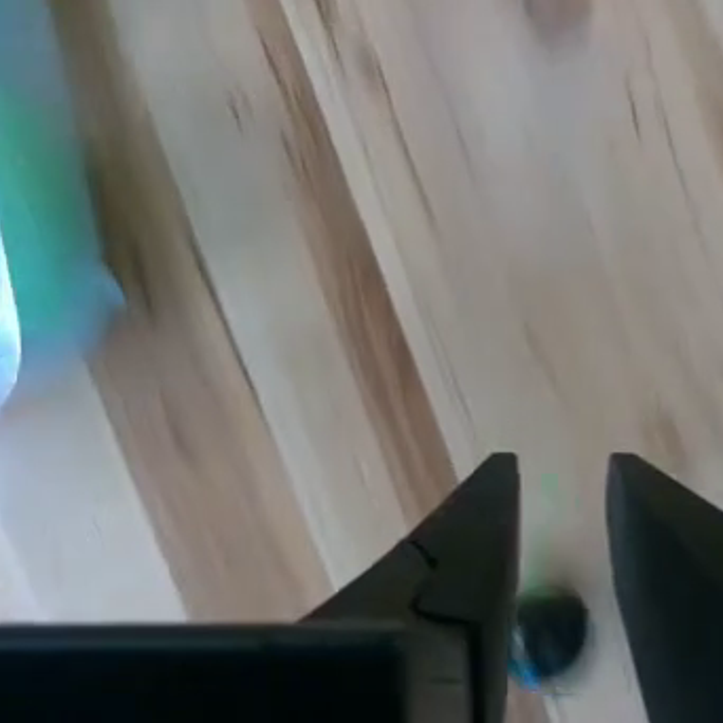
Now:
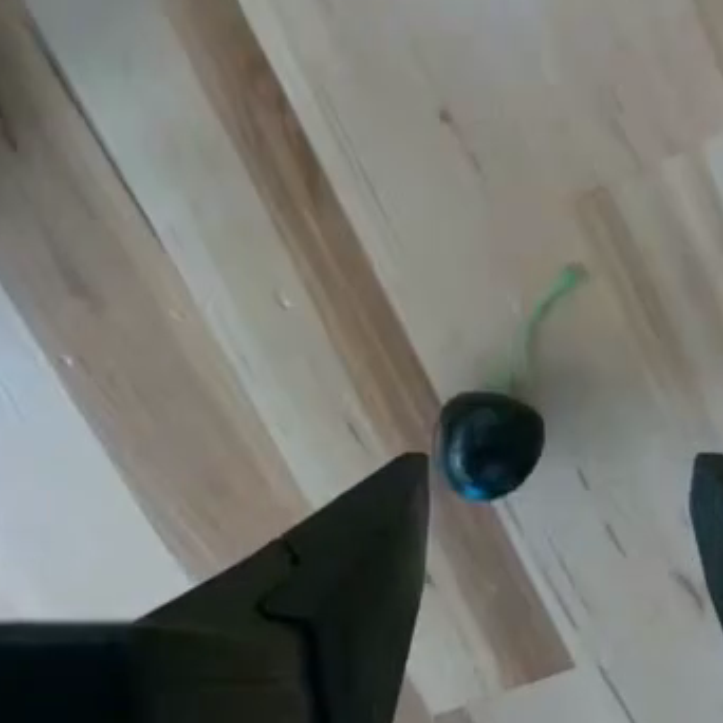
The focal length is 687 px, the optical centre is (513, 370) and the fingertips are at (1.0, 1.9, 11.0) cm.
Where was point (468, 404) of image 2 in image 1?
[527, 599]
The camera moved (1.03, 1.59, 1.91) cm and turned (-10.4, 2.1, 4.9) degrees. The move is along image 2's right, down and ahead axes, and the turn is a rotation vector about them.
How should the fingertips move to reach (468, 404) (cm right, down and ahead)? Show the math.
Match in image 1: (527, 599)
Lens distortion: small
With the camera's turn undone = (527, 599) rotated by (10.4, -2.1, -4.9) degrees = (515, 466)
Shift in y = 466 - 404 = 62 px
Pixels from centre = 466 - 370 = 96 px
Depth = (focal length * move down - pixels from centre * move ahead) / shift = (687 * 1.59 - 96 * 1.91) / 62 = (1092.33 - 183.36) / 62 = 908.97 / 62 = 14.7 cm
Right of the camera = (x - centre x) * depth / focal length = (468 - 513) * 14.7 / 687 = -1.0 cm
Down from the camera = (y - centre y) * depth / focal length = (404 - 370) * 14.7 / 687 = 0.7 cm
From the fingertips = (right, down, depth) - fingertips = (-1.0, 0.7, 14.7) - (1.0, 1.9, 11.0) = (-2.0, -1.2, 3.7) cm
If I closed now, would that point be between the fingertips? no
